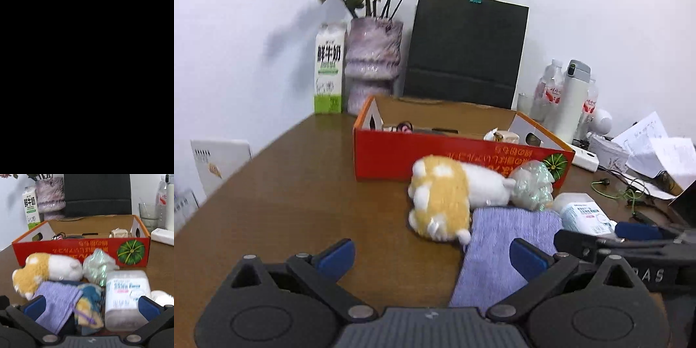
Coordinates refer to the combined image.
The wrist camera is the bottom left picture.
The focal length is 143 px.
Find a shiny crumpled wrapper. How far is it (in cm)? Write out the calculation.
Location: (98, 266)
Endpoints: (87, 280), (109, 255)
Size in pixels = sqrt((109 - 87)^2 + (280 - 255)^2) = 33 px
Physical size: about 5.8 cm
Distance = focal length * physical size / size in pixels = 143 * 5.8 / 33 = 25.1 cm
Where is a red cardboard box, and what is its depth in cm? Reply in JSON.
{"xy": [73, 253], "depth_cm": 30.6}
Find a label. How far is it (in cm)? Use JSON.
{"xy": [123, 297], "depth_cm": 17.1}
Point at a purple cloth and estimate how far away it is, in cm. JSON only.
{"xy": [58, 301], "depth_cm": 17.9}
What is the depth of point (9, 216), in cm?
75.7
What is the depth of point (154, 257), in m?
0.334
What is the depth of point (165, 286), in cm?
23.7
